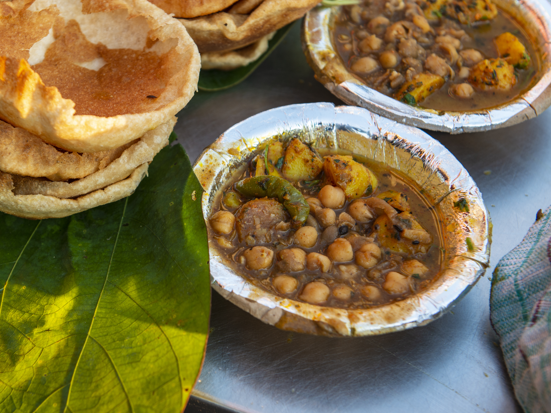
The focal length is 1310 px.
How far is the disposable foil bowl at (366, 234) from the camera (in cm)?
59.6
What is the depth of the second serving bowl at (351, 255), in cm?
59.6
